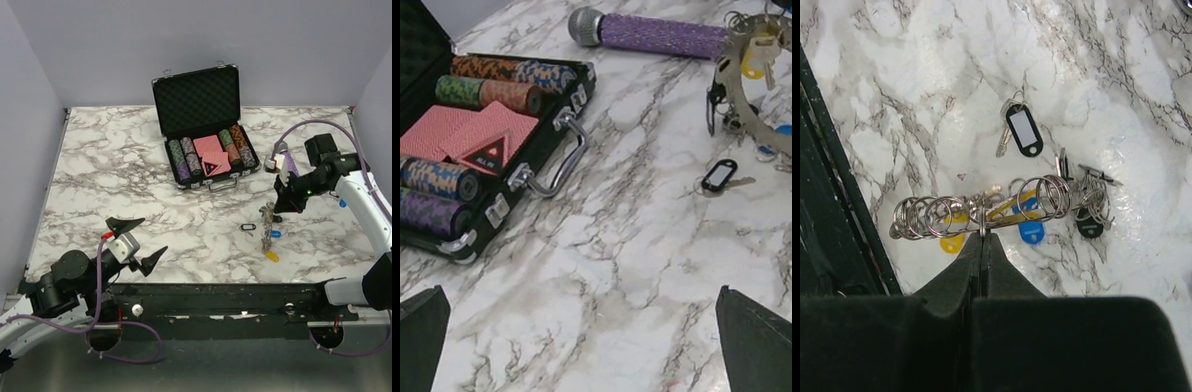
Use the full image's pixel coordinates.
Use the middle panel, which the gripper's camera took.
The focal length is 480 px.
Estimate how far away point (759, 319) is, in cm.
11.7
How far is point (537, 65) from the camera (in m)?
0.582
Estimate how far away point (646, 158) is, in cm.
51.2
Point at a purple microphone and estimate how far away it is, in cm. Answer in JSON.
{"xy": [667, 34], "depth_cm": 60.5}
